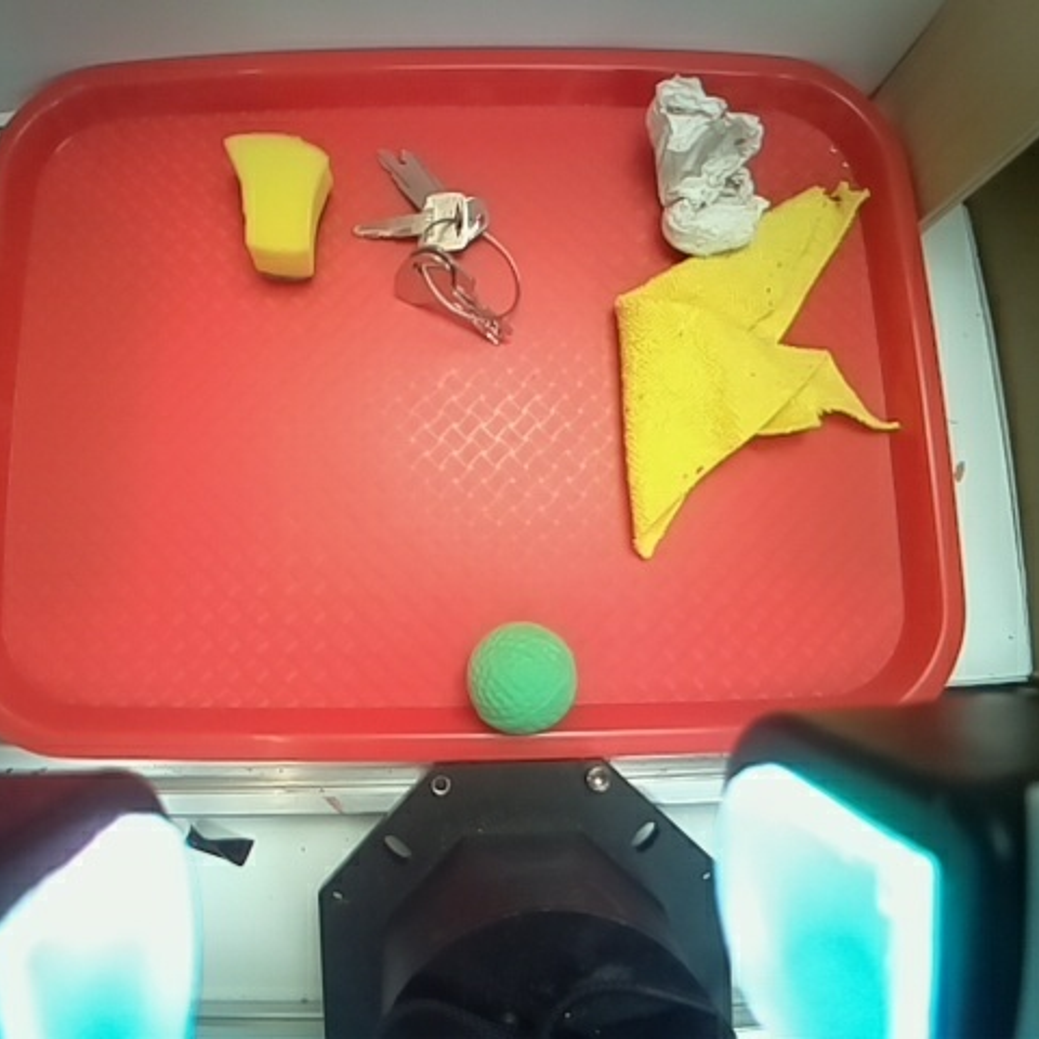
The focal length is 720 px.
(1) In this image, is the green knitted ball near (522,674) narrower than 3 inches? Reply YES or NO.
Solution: YES
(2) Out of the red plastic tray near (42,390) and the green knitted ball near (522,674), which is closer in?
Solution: green knitted ball
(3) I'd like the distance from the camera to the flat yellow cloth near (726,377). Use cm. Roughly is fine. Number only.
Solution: 29
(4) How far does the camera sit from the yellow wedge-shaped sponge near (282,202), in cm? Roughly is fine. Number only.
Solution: 29
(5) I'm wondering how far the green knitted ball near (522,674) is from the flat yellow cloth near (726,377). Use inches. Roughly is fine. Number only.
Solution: 6
